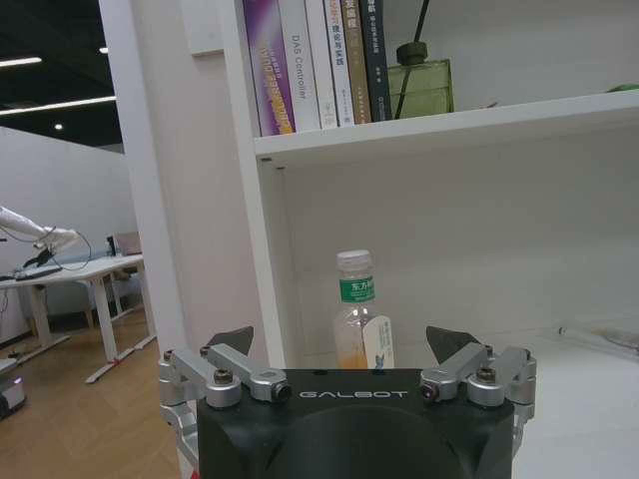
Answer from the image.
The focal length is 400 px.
Less than 12 in from the camera: is that where the point at 336,45 is? Return a boolean. false
Less than 10 in from the camera: is that where the small bottle located at 359,311 is? Return a boolean. false
Less than 20 in from the camera: is that where the point at 407,345 is? Return a boolean. false
Less than 10 in from the camera: is that where the point at 270,26 is? Return a boolean. false
Less than 97 in from the camera: is that where the point at 89,446 is? Return a boolean. true
Less than 120 in from the camera: is that where the point at 141,451 is? Return a boolean. true
Is the point at 407,61 at a shallower depth than the point at 66,126? Return a boolean. true
